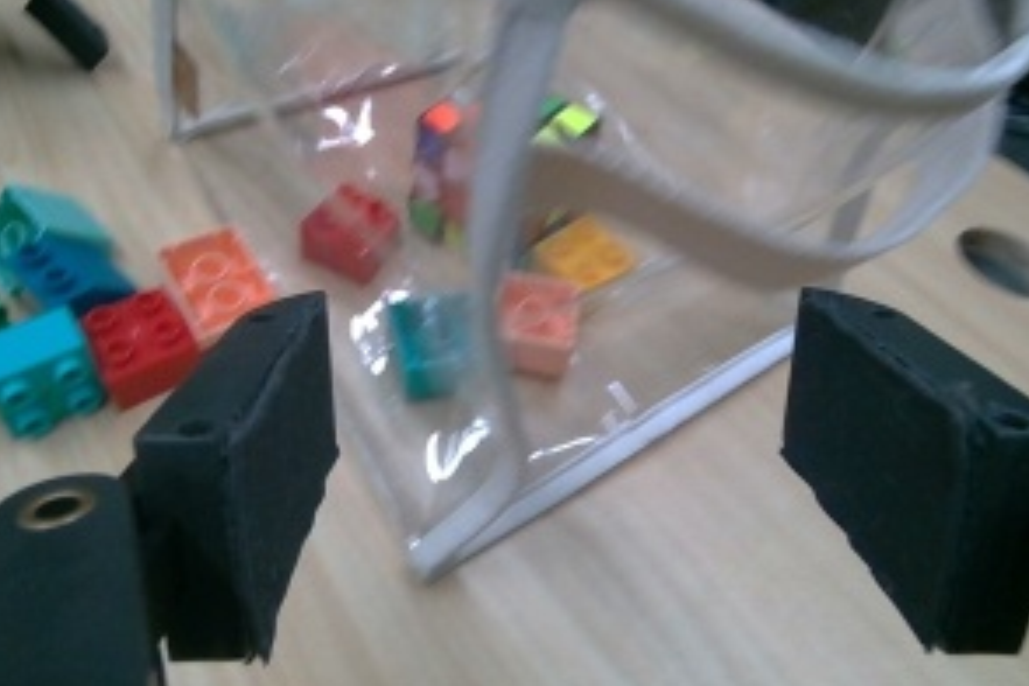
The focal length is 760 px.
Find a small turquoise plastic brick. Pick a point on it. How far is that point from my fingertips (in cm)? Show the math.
Where the fingertips would meet: pixel (556, 331), depth: about 11.2 cm
Small turquoise plastic brick: pixel (29, 365), depth: about 23.6 cm
Ahead = object depth - fingertip depth = 23.6 - 11.2 = 12.4 cm
Right of the fingertips: about -15.4 cm
Down from the fingertips: about 1.8 cm
Total distance = sqrt(ahead^2 + right^2 + down^2) = sqrt(12.4^2 + (-15.4)^2 + 1.8^2) = 19.9 cm
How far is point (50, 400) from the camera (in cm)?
24.8
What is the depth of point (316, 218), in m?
0.308
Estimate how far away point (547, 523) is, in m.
0.257
